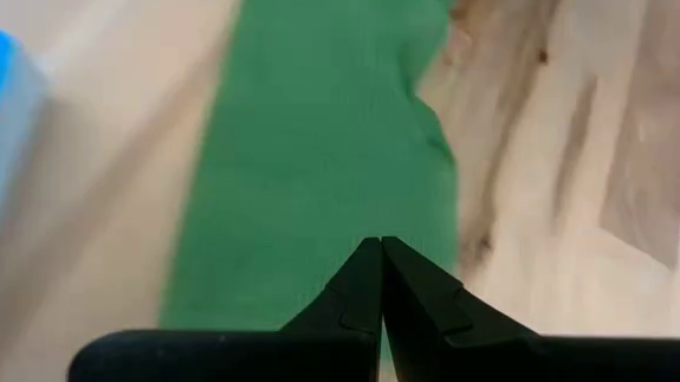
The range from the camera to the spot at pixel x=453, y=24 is 0.18 m.
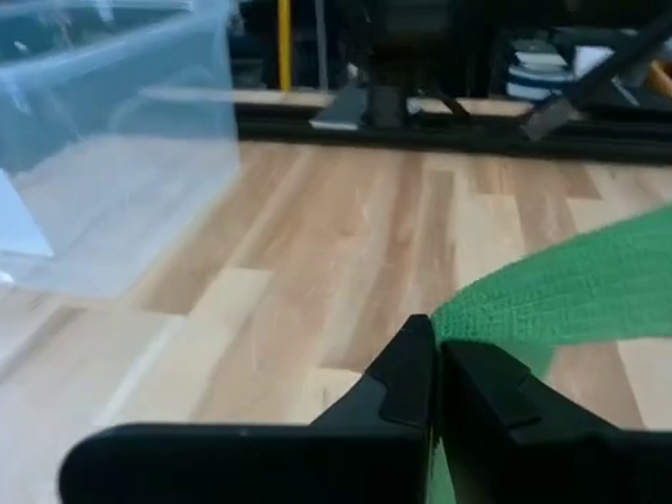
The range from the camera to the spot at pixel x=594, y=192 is 0.40 m.
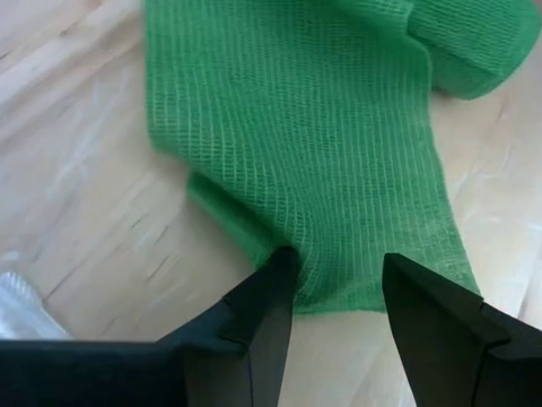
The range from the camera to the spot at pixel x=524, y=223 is 0.14 m.
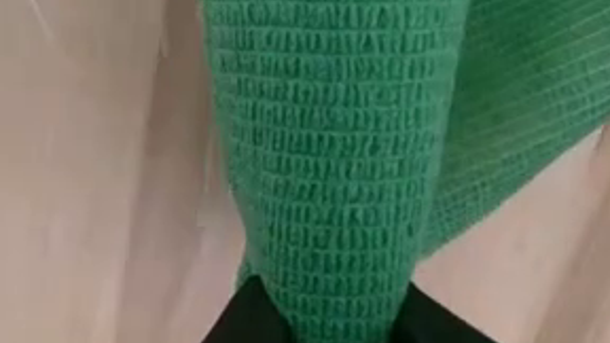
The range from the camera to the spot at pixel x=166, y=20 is 0.13 m.
